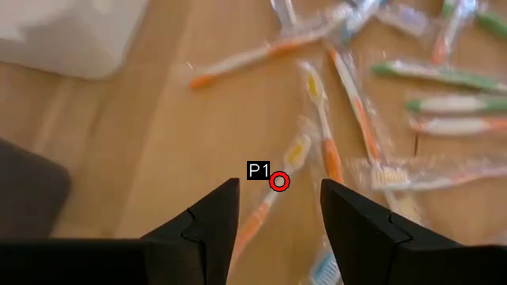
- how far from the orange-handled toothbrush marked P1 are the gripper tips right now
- about 4.2 in
